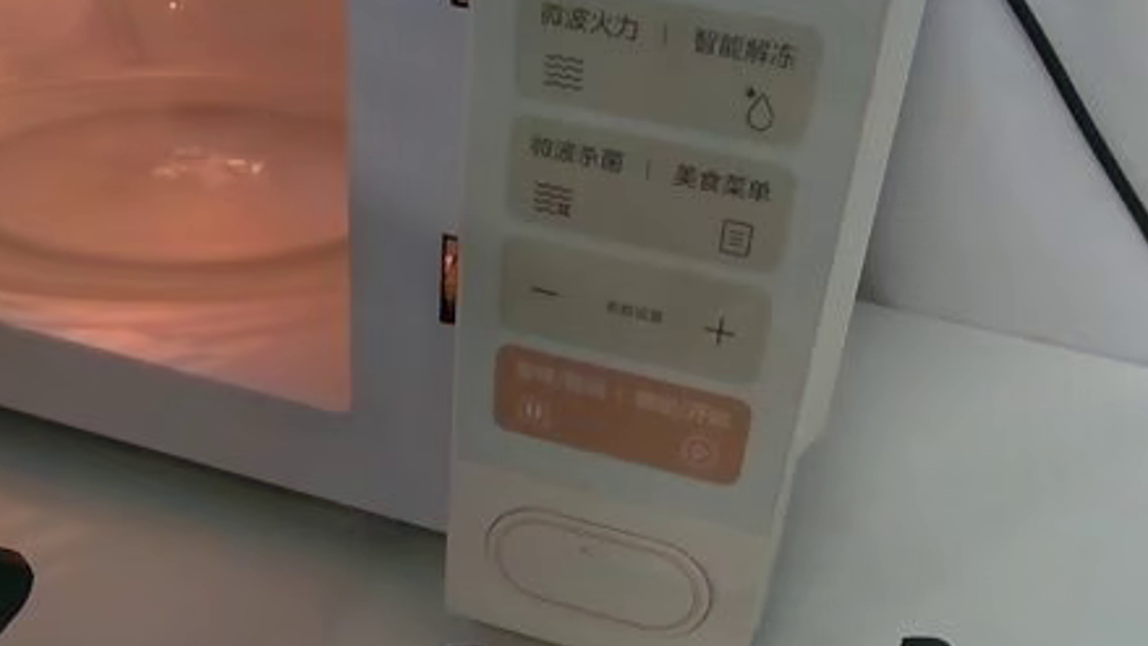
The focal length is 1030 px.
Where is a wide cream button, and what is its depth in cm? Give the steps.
Location: (597, 574)
Edge pixels: (490, 542), (709, 603)
Span in the image = sqrt((709 - 490)^2 + (603 - 542)^2) = 227 px
Physical span: about 5.7 cm
Depth = focal length * physical span / span in the image = 1030 * 5.7 / 227 = 25.9 cm
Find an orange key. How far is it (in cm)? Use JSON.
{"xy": [623, 417], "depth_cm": 23.3}
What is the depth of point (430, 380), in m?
0.244
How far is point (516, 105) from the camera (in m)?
0.208
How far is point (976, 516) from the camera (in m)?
0.371
